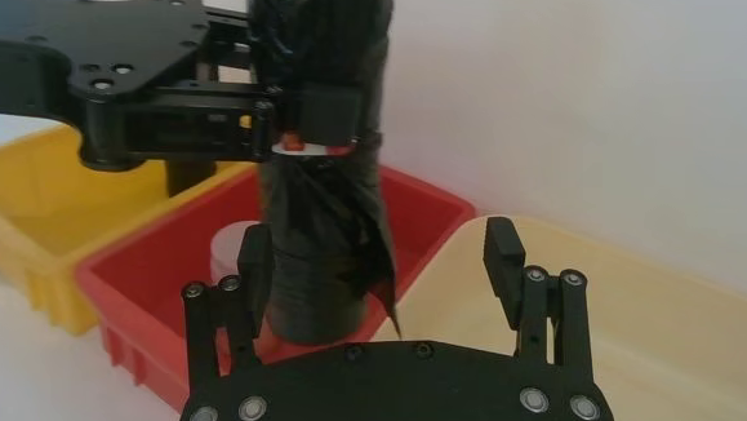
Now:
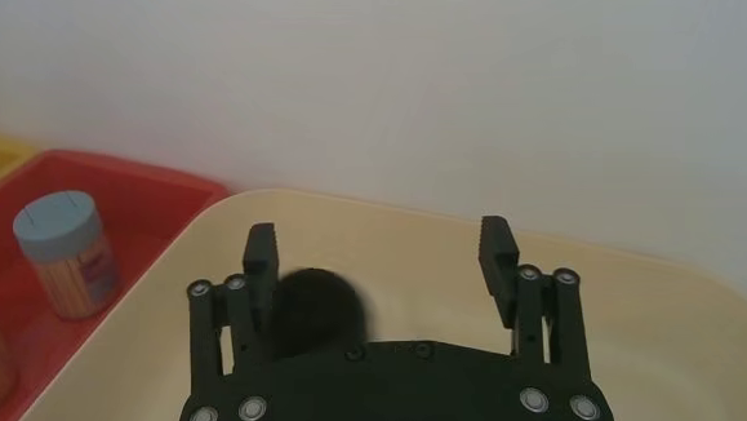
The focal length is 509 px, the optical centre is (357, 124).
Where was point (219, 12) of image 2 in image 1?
[507, 51]
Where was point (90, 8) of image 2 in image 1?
hidden
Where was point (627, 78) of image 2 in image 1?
out of view
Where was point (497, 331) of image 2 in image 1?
[736, 420]
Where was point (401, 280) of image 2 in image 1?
[627, 339]
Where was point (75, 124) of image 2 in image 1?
hidden
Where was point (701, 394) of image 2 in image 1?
out of view
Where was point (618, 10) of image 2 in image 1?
out of view
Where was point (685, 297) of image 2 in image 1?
out of view
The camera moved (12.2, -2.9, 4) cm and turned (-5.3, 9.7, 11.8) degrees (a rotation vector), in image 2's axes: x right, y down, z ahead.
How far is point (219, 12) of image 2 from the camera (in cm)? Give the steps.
Match in image 1: (507, 51)
Lens distortion: small
Without the rotation = (507, 51) rotated by (5.3, -9.7, -11.8) degrees = (397, -15)
Shift in x = 397 - 219 = 178 px
Pixels from centre = 397 - 357 = 40 px
Depth = (focal length · move right - pixels from centre · move ahead) / shift = (509 · 12.2 - 40 · 4) / 178 = (6209.8 - 160) / 178 = 6049.8 / 178 = 34.0 cm
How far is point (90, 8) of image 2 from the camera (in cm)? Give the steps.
Match in image 1: hidden, so can't triangulate
Estimated depth ≈ 37.6 cm
